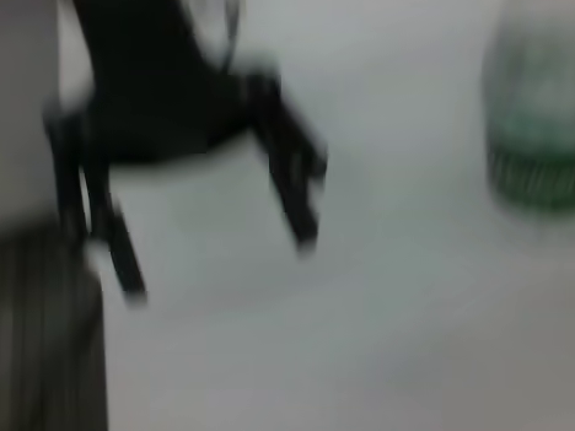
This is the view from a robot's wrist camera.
Along the camera's viewing axis, the point at column 130, row 307 is 39 cm out.
The point at column 141, row 353 has a depth from the camera of 38 cm.
The point at column 562, row 316 and the point at column 372, row 171 differ in depth, and the closer of them is the point at column 562, row 316.
